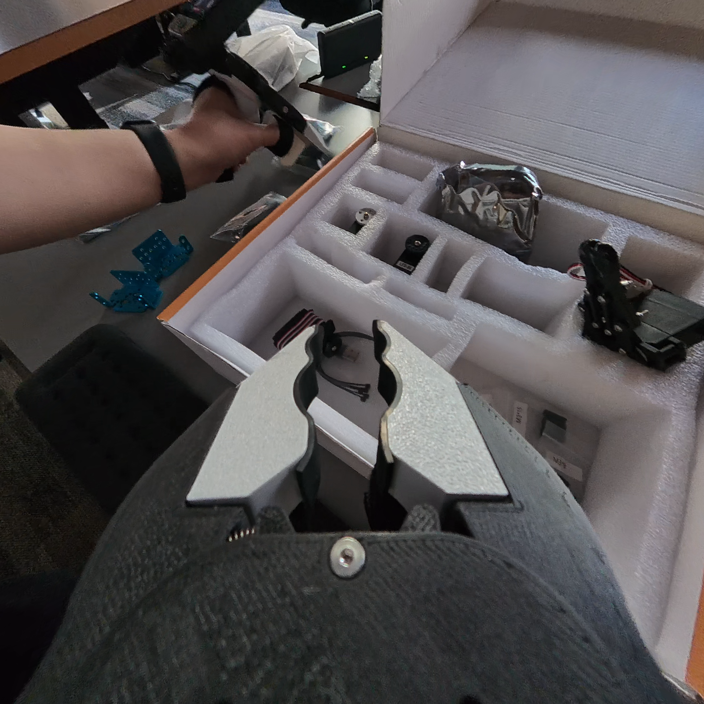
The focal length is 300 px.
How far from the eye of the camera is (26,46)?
0.56 m

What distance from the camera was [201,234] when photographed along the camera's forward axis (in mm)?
372

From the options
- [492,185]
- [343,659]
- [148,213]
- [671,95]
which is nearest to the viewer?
[343,659]

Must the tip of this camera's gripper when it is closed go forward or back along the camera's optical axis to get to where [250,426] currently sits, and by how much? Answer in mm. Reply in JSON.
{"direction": "back", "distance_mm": 73}

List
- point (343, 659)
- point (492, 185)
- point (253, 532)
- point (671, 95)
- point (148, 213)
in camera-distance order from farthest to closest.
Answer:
point (148, 213)
point (671, 95)
point (492, 185)
point (253, 532)
point (343, 659)

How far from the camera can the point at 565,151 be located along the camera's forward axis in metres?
0.27

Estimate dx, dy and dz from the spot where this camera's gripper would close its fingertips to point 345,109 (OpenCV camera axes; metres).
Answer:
(-0.010, -0.386, 0.334)

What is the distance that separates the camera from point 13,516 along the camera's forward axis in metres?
0.89

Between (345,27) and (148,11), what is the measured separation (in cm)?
51.9

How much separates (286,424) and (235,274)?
0.20 metres

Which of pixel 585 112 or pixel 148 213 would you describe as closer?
pixel 585 112

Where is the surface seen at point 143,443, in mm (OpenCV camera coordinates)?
(-166, 73, 235)

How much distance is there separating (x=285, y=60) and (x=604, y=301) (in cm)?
63.3

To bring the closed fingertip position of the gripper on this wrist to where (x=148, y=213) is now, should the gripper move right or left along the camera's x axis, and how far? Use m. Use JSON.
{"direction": "left", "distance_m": 0.271}

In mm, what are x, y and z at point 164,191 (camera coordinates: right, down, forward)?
(-182, -156, 287)

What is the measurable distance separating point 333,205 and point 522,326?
0.19m

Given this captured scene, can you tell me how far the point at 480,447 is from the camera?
7.4 cm

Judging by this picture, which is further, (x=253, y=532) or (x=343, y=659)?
(x=253, y=532)

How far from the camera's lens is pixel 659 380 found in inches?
7.33

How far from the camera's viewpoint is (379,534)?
0.175 ft

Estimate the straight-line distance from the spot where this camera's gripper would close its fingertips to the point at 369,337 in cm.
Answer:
12.0

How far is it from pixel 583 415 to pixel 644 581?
4.48 inches

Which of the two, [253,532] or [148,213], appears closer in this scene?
[253,532]

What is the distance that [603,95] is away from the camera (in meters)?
0.29

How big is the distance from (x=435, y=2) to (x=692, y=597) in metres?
0.50

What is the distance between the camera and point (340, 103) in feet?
1.63

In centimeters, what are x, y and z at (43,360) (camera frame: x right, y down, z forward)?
(-31.4, 0.9, 30.1)
